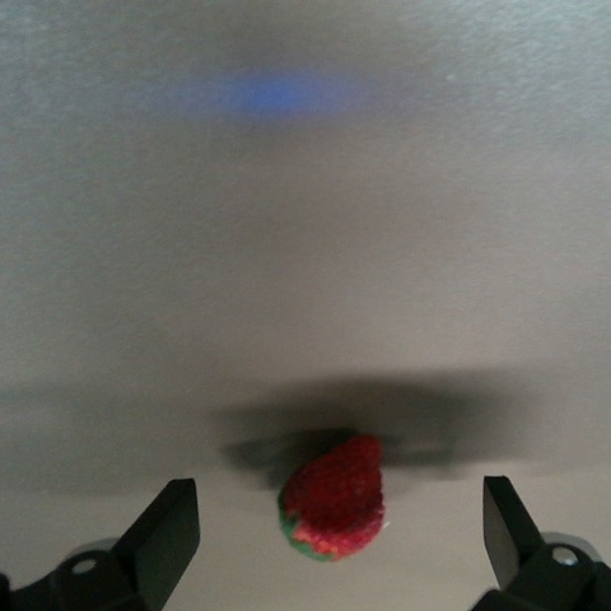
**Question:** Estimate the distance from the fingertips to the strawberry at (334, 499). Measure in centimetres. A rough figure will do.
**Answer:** about 2 cm

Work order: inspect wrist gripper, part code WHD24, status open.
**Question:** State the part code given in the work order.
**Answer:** The part code is WHD24.

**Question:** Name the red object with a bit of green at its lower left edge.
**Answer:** It is a strawberry, possibly an artificial one.

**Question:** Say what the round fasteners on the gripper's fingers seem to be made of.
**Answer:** The fasteners seem to be made of metal.

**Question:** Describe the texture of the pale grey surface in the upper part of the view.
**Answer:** The surface has a fine, grainy texture with a slight sheen.

